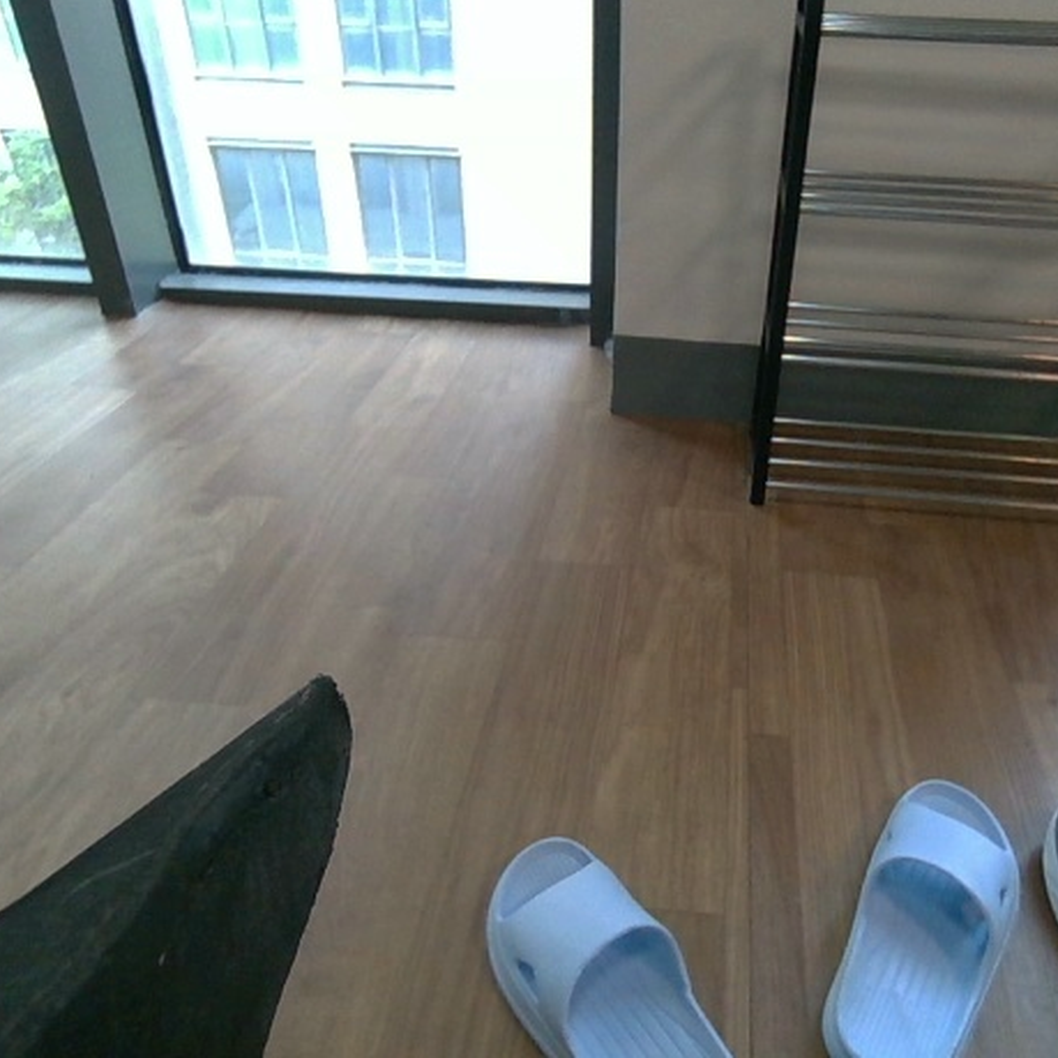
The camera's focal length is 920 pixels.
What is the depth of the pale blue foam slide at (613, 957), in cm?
57.3
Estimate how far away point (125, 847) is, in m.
0.072
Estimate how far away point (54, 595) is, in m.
0.944
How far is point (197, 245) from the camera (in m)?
1.804
